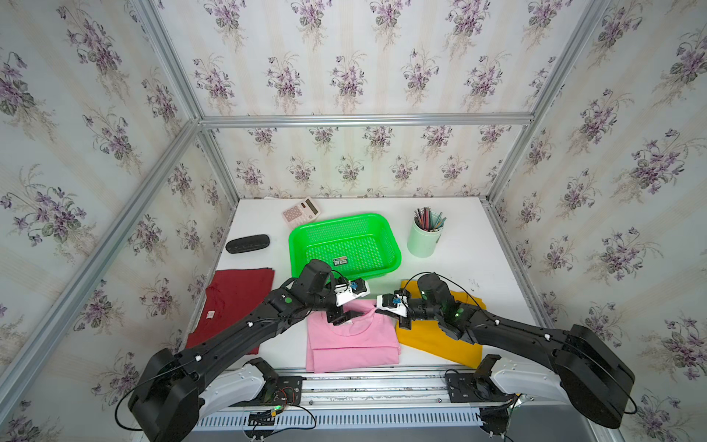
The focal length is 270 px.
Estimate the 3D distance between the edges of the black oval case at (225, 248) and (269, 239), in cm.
16.6
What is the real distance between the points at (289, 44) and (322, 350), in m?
0.927
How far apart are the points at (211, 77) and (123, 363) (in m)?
0.855
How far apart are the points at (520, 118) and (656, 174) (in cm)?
44.7
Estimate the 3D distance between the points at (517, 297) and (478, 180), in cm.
52.5
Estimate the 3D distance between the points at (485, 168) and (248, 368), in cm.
112.8
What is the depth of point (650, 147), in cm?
63.4
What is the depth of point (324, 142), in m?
1.077
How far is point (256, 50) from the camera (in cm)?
82.2
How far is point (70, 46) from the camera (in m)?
0.550
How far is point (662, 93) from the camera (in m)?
0.608
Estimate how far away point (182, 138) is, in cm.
85.9
